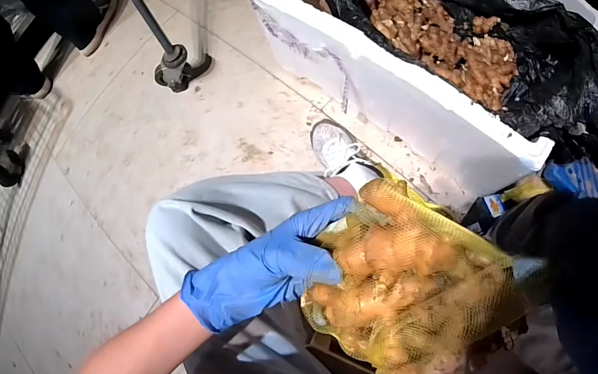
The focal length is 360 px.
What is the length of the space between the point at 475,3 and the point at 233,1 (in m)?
0.656

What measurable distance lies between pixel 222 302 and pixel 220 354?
0.166 metres

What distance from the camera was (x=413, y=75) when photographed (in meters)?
0.523

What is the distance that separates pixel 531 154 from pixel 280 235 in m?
0.420

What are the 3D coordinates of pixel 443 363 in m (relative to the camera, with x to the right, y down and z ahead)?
(0.089, 0.110, 0.195)

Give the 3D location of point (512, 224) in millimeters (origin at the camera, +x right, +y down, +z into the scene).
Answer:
(121, 19, 181)

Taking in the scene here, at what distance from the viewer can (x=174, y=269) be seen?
0.438m

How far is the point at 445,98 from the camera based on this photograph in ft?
1.658

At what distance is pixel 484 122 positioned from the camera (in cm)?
48.5

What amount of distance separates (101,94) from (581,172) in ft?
4.115

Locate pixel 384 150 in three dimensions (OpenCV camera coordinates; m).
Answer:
(0.190, -0.083, 0.798)

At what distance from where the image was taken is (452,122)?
0.540 metres

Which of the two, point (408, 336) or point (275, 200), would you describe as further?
point (275, 200)

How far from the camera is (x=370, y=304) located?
0.723 feet

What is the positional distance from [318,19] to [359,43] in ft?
0.283

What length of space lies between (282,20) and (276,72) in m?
0.267

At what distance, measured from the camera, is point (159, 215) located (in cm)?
46.5

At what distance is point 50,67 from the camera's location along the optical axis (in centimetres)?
107.1

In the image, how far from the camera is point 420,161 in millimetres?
778
